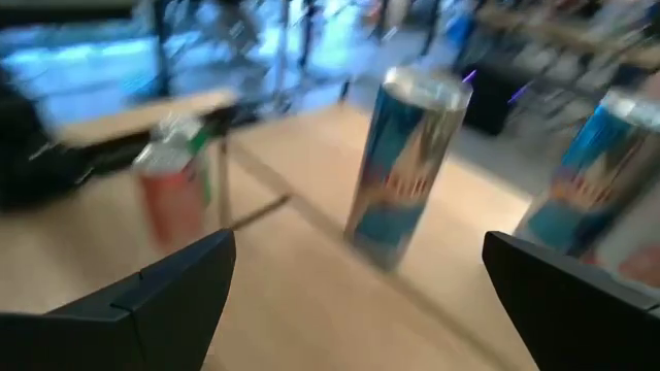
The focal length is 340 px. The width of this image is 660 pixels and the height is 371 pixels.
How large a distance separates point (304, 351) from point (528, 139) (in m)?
3.006

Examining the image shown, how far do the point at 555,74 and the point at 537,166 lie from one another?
2.604 feet

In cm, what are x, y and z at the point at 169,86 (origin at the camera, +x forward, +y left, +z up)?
(247.1, 124.1, 73.6)

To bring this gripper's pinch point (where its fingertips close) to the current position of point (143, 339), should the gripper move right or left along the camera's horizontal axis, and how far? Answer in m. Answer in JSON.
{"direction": "left", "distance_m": 0.046}

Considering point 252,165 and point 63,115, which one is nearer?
point 252,165

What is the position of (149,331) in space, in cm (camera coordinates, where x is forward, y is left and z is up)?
(6.3, 3.6, -2.8)

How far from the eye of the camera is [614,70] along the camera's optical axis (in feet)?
7.748

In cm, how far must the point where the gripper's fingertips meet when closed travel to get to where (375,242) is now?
14.3

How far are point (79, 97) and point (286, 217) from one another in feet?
8.113

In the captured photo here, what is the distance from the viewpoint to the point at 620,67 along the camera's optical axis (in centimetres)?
232.2

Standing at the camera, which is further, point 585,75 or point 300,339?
point 585,75

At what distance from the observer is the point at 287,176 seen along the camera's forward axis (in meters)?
0.326

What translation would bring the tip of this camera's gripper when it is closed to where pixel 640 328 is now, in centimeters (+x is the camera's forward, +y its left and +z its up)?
(-5.1, -4.3, -0.7)

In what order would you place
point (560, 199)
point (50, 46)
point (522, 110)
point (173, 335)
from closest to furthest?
1. point (173, 335)
2. point (560, 199)
3. point (50, 46)
4. point (522, 110)

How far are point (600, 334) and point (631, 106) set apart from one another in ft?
0.744

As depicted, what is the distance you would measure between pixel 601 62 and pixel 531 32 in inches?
21.26

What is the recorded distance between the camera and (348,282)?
1.373ft

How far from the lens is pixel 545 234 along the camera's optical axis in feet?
0.879

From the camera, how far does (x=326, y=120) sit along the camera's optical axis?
43.2 centimetres

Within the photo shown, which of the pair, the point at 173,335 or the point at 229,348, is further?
the point at 229,348

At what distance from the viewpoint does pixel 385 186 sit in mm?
213

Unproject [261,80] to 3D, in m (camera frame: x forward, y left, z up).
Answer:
(2.913, 0.655, 0.909)

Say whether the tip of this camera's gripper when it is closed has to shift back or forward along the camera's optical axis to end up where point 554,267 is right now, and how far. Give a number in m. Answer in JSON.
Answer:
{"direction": "back", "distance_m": 0.031}

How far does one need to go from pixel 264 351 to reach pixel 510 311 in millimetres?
303

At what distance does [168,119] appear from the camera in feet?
1.360

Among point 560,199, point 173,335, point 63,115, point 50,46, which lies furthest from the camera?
point 50,46

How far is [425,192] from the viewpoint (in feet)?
0.714
